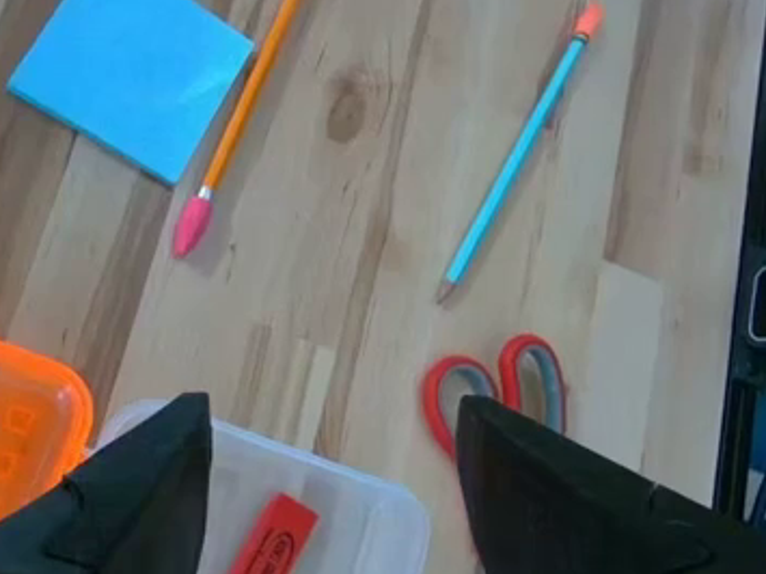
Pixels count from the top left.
[request] Is the red eraser at (266, 557) beyond where the jaws end up after a 68 mm advance along their pointing direction?
[reply] yep
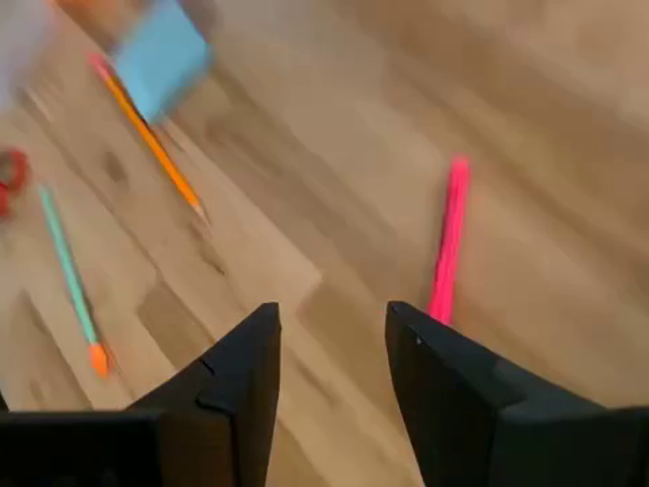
[request] Is the pink-red pen at (446, 237) beyond where the jaws end up after a 200 mm advance along their pointing direction?
[reply] nope
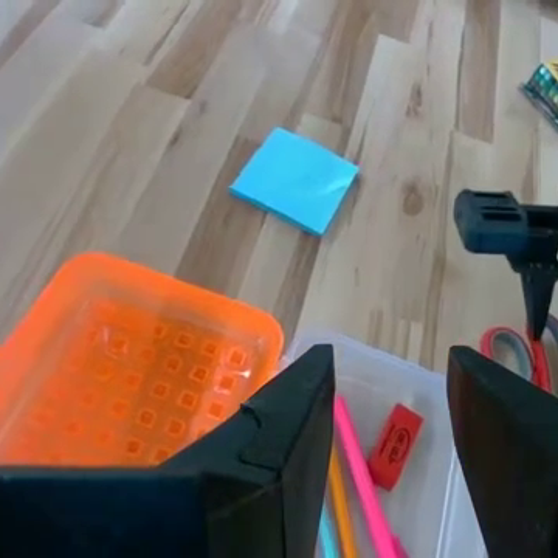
[request] Is the pink-red pen at (366, 481) beyond where the jaws end up after a 200 mm advance along their pointing direction?
[reply] nope
